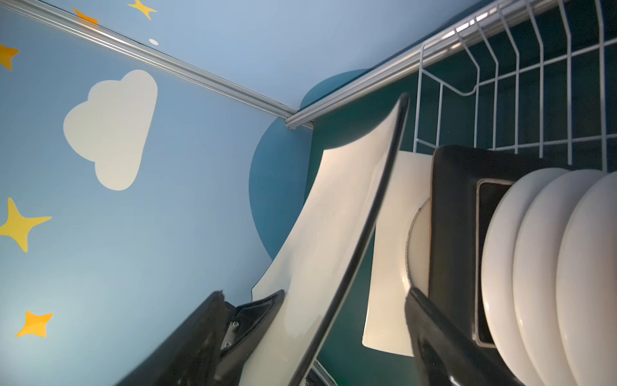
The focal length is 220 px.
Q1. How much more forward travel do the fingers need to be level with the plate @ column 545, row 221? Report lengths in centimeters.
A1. Approx. 7.5 cm.

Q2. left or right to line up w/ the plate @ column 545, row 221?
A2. Looks like right.

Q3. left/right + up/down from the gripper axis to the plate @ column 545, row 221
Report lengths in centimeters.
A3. Shift 19.0 cm to the right and 2.1 cm down.

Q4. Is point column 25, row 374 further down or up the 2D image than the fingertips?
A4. Point column 25, row 374 is further down in the 2D image.

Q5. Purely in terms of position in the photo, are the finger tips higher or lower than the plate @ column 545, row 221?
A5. In the photo, the finger tips appear lower than the plate @ column 545, row 221.

